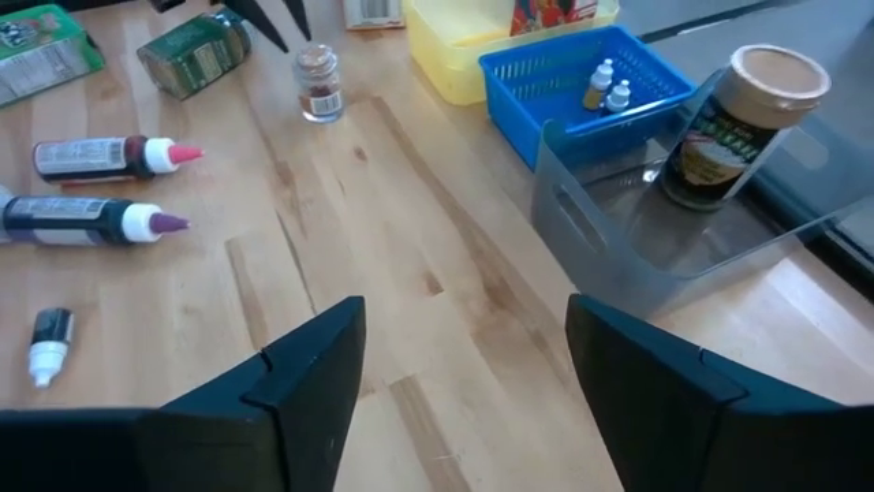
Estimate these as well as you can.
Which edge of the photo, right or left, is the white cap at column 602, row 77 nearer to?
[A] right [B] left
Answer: [A] right
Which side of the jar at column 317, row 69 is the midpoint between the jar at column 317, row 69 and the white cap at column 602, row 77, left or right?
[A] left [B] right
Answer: [B] right
